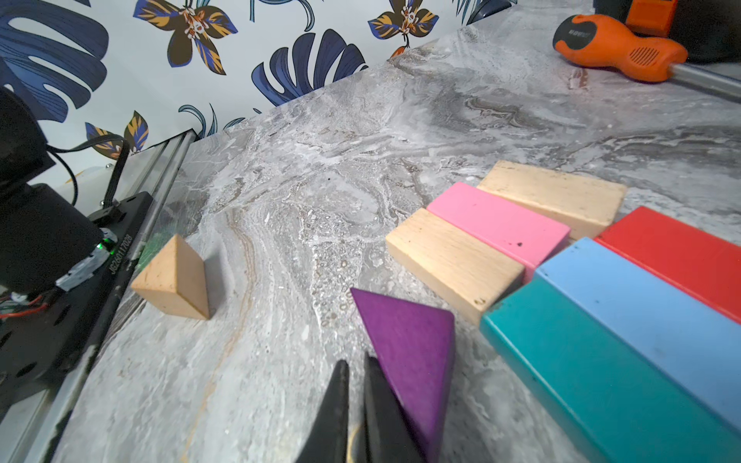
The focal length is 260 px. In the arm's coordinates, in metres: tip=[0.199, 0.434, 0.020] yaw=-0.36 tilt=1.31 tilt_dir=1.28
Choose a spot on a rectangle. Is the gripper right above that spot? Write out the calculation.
Rectangle: pixel (469, 274)
Where the gripper would land: (368, 386)
Offset right in the image ≈ 0.048 m
Offset up in the image ≈ 0.033 m
Image right, in the arm's axes = (cos(yaw), sin(yaw)) = (cos(-0.36), sin(-0.36)) = (0.936, -0.352)
Image up, in the arm's axes = (-sin(yaw), cos(yaw)) = (0.352, 0.936)
Move = offset right × image right + offset up × image up = 0.048 × (0.936, -0.352) + 0.033 × (0.352, 0.936) = (0.057, 0.014) m
New position = tip + move = (0.199, 0.434) + (0.057, 0.014) = (0.256, 0.448) m
Length of the move = √(0.057² + 0.014²) = 0.059 m
Lined up (within 0.02 m)? 0.059 ≥ 0.02, so no
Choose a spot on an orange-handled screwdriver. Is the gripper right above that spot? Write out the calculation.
Orange-handled screwdriver: pixel (592, 39)
Where the gripper would land: (368, 386)
Offset right in the image ≈ 0.207 m
Offset up in the image ≈ 0.226 m
Image right, in the arm's axes = (cos(yaw), sin(yaw)) = (cos(-0.36), sin(-0.36)) = (0.936, -0.352)
Image up, in the arm's axes = (-sin(yaw), cos(yaw)) = (0.352, 0.936)
Move = offset right × image right + offset up × image up = 0.207 × (0.936, -0.352) + 0.226 × (0.352, 0.936) = (0.273, 0.139) m
New position = tip + move = (0.199, 0.434) + (0.273, 0.139) = (0.472, 0.573) m
Length of the move = √(0.273² + 0.139²) = 0.306 m
Lined up (within 0.02 m)? 0.306 ≥ 0.02, so no
